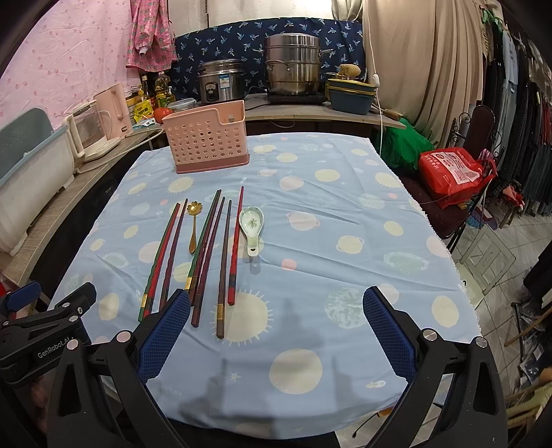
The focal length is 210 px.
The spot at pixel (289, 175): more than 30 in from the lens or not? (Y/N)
N
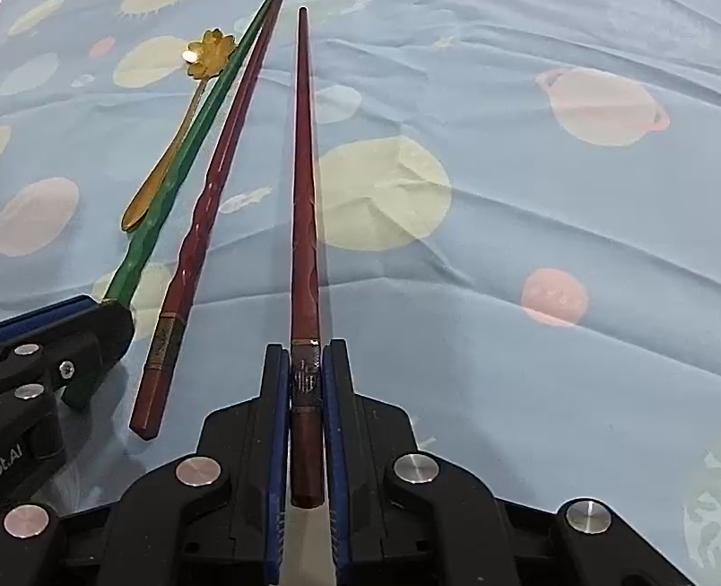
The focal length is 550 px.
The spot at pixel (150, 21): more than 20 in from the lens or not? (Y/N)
N
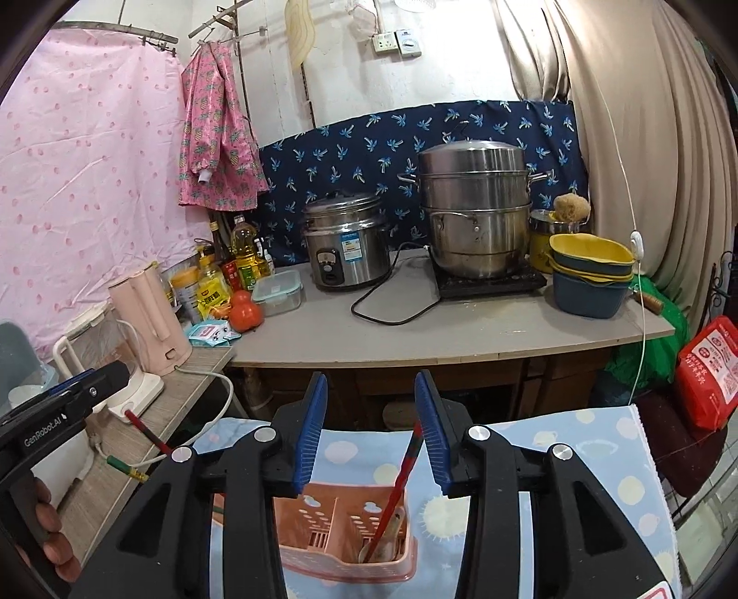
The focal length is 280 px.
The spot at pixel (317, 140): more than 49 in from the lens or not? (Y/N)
N
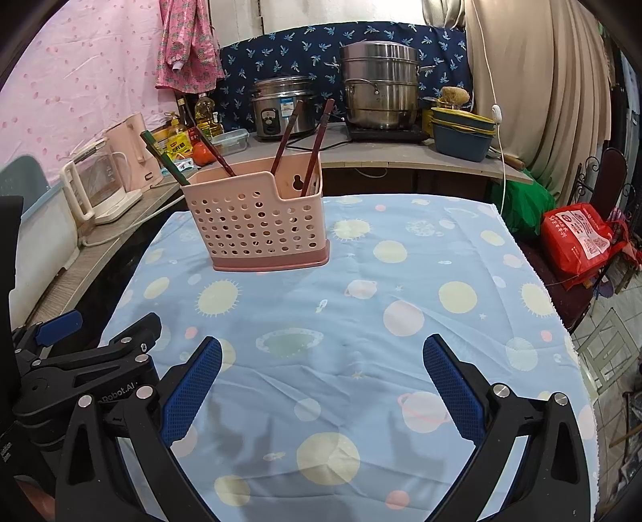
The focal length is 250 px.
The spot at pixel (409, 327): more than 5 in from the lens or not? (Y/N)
Y
